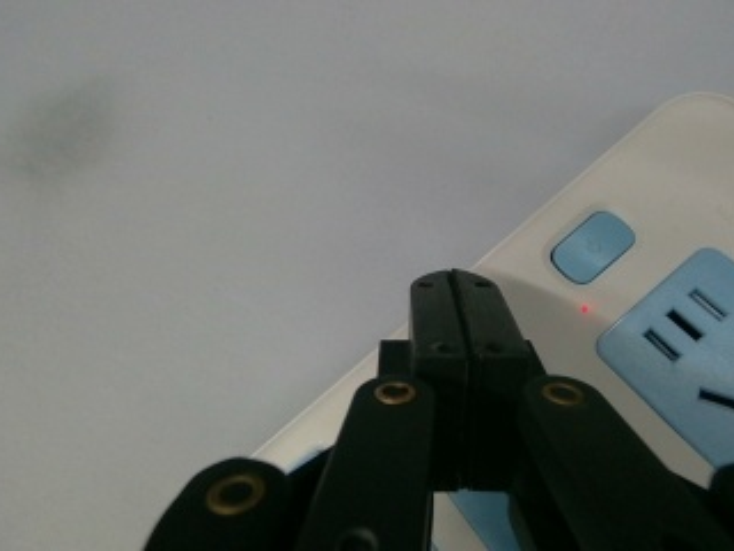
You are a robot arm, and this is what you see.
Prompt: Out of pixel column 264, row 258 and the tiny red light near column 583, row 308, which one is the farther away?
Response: Pixel column 264, row 258.

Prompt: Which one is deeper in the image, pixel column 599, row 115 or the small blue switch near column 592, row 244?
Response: Pixel column 599, row 115.

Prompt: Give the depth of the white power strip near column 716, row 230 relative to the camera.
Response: 4.0 in.

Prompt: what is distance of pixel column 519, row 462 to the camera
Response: 2.8 in.

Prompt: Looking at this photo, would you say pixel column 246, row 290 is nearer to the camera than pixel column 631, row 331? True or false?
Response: False.

